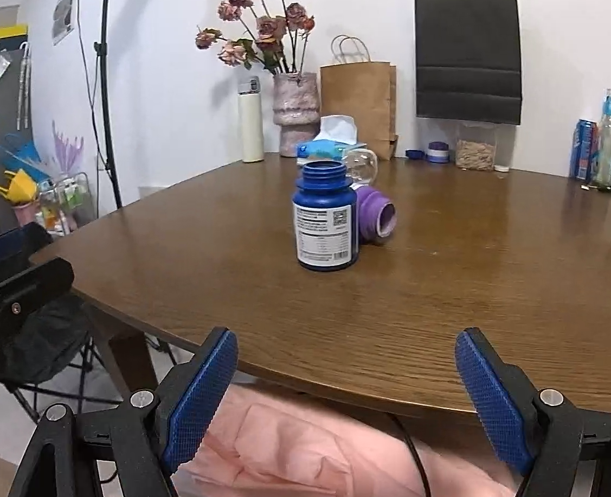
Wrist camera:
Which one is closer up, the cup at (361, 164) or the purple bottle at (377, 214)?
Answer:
The purple bottle
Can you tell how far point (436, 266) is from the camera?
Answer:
318 millimeters
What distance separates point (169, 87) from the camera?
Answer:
1124 millimeters
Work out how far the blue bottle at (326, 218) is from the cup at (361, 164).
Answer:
276 millimeters
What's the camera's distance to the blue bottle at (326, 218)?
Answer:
300 millimeters
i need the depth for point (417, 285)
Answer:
292 millimeters
